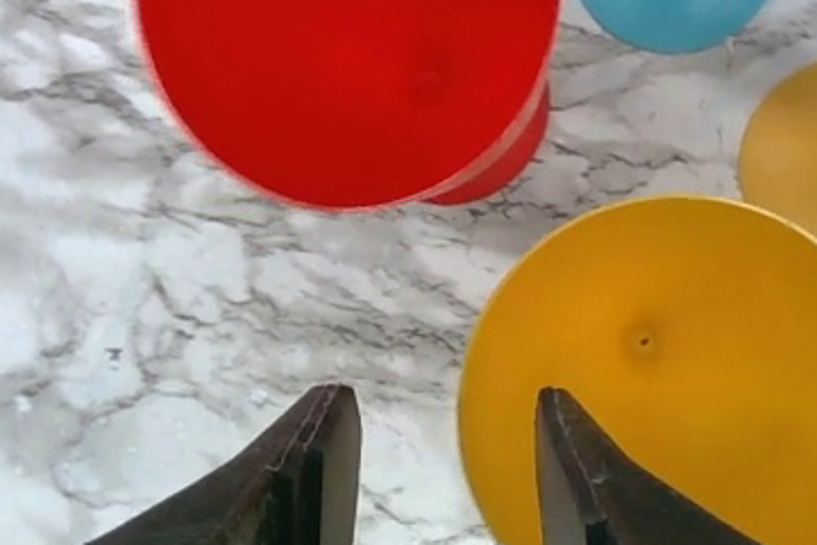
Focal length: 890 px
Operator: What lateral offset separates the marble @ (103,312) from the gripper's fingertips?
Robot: 14.3 cm left
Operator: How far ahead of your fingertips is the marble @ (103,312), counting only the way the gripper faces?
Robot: approx. 14.4 cm
